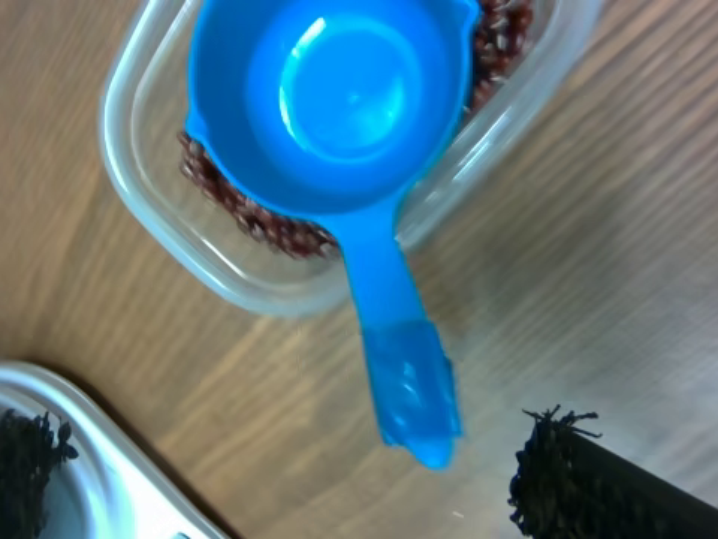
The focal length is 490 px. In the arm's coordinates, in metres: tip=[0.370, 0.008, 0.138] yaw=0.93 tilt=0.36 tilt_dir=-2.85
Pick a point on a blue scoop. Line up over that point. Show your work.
Blue scoop: at (331, 80)
Going straight down, the gripper lands at: (352, 333)
Gap right in the image ≈ -0.018 m
Gap up in the image ≈ 0.085 m
Image right, in the arm's axes = (cos(yaw), sin(yaw)) = (cos(0.93), sin(0.93)) = (0.598, 0.802)
Image up, in the arm's axes = (-sin(yaw), cos(yaw)) = (-0.802, 0.598)
Move = gap right × image right + gap up × image up = -0.018 × (0.598, 0.802) + 0.085 × (-0.802, 0.598) = (-0.079, 0.036) m
Goal = tip + move = (0.370, 0.008) + (-0.079, 0.036) = (0.291, 0.044) m
Distance to move = √((-0.079)² + 0.036²) = 0.087 m
Lined up before the move (within 0.02 m)? 0.087 ≥ 0.02, so no
